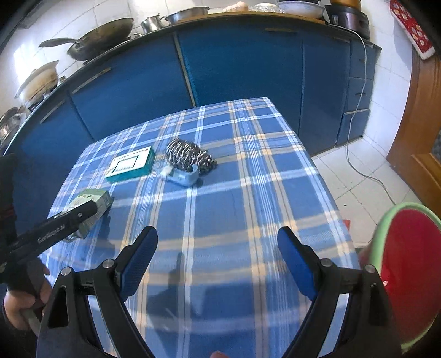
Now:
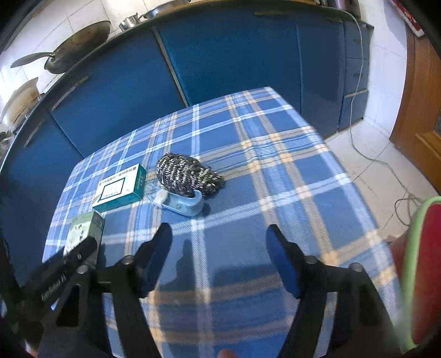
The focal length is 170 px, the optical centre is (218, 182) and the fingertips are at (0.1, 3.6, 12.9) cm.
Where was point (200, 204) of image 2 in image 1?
[196, 174]
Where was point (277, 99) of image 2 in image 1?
[271, 107]
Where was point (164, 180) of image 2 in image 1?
[170, 158]
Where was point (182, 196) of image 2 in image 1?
[183, 171]
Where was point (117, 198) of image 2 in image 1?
[129, 171]
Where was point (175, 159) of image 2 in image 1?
[181, 143]
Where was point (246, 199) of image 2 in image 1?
[231, 177]
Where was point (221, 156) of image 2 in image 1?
[217, 147]
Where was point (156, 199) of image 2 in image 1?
[162, 172]
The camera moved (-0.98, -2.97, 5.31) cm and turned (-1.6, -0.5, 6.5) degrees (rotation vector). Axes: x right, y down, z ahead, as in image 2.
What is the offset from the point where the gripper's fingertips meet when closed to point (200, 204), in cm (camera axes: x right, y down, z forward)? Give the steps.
In image 1: (196, 174)
Lens distortion: small
With the camera's turn undone = (196, 174) rotated by (1.6, 0.5, -6.5) degrees = (196, 172)
Disparity in y = 172 − 204 = -32 px
Pixels from centre = 172 − 182 = -10 px
Depth = (focal length × move down − pixels from centre × move ahead) / disparity = (170 × (-2.97) − (-10) × 5.31) / (-32) = (-504.9 − (-53.1)) / (-32) = -451.8 / (-32) = 14.1 cm
Right of the camera = (x − centre x) × depth / focal length = (200 − 218) × 14.1 / 170 = -1.5 cm
Down from the camera = (y − centre y) × depth / focal length = (204 − 182) × 14.1 / 170 = 1.8 cm
Offset = (right, down, depth) − fingertips = (-1.5, 1.8, 14.1) − (0.1, 3.6, 12.9) = (-1.6, -1.8, 1.2) cm
Is that point where the fingertips would close? no
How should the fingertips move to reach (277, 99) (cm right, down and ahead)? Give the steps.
In image 1: (271, 107)
Lens distortion: too large to triangulate
Depth by eye ≈ 26.3 cm
Right of the camera ≈ 10.6 cm
Down from the camera ≈ -14.8 cm
Offset = (right, down, depth) − fingertips = (10.6, -14.8, 26.3) − (0.1, 3.6, 12.9) = (10.5, -18.4, 13.4) cm
Is that point where the fingertips would close? no
